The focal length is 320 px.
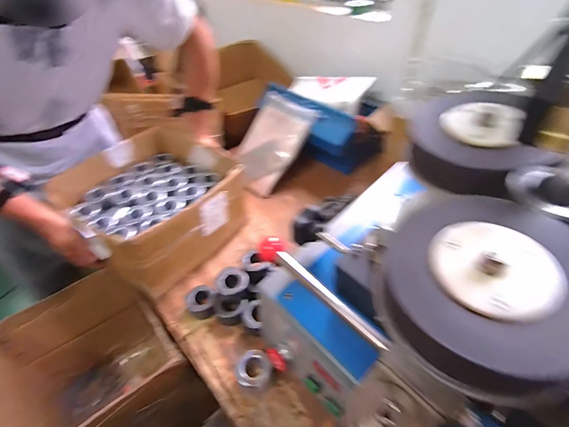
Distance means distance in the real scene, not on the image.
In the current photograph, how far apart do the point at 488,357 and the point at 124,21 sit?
2.602 feet

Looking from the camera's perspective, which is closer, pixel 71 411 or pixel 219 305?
pixel 219 305

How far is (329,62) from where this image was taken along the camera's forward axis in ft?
4.28

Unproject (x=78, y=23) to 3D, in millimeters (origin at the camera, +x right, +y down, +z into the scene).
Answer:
(-373, -345, 575)

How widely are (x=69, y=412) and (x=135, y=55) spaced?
1.44 metres

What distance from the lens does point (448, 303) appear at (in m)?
0.20

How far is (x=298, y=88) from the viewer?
1.04m

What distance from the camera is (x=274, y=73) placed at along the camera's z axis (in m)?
1.40

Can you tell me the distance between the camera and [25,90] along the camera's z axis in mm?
602

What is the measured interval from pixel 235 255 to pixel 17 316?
46.6 cm

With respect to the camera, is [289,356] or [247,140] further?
[247,140]

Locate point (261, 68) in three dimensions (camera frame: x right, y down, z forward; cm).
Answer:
(-10.2, -63.5, 139.0)

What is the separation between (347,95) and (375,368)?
824 millimetres

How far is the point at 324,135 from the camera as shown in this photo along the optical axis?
2.916 feet

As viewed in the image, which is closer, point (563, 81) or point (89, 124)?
point (563, 81)

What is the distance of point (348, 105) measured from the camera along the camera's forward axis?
2.817 feet

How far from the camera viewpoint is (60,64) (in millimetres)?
606

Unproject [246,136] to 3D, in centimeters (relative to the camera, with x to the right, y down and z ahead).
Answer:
(-11.9, -24.3, 99.7)

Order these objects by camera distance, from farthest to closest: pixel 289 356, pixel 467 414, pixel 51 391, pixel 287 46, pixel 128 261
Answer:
pixel 287 46, pixel 51 391, pixel 128 261, pixel 289 356, pixel 467 414

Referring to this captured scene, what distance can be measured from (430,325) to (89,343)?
3.034 ft

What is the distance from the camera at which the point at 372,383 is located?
0.27 m

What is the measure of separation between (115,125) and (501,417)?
0.99 meters

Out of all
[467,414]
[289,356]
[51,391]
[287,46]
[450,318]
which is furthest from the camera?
[287,46]
